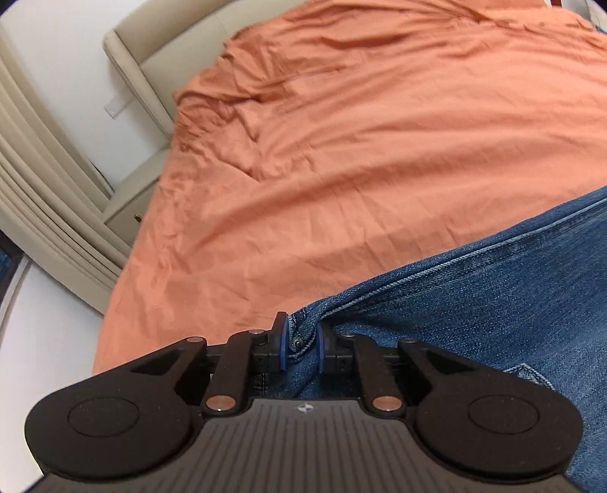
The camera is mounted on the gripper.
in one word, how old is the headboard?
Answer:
unknown
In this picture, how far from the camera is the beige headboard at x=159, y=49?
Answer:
Roughly 77.1 cm.
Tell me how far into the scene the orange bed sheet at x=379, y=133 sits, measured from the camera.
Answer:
Roughly 33.2 cm.
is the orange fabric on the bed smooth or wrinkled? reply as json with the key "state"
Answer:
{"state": "wrinkled"}
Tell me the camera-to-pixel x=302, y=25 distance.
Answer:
Roughly 58.2 cm.
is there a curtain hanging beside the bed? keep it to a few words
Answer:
yes, on the left
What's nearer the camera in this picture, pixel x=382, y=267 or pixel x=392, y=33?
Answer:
Pixel x=382, y=267.
